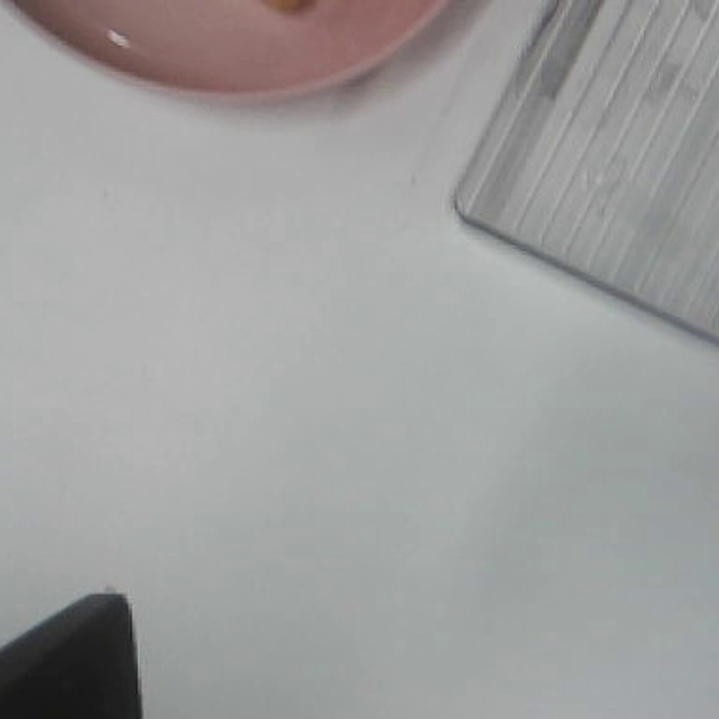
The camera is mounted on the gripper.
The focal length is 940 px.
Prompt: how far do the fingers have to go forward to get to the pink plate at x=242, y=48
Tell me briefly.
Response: The pink plate: 0.284m.

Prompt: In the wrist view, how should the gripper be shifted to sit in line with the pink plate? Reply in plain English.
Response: Needs 0.090m left and 0.075m up to point at the pink plate.

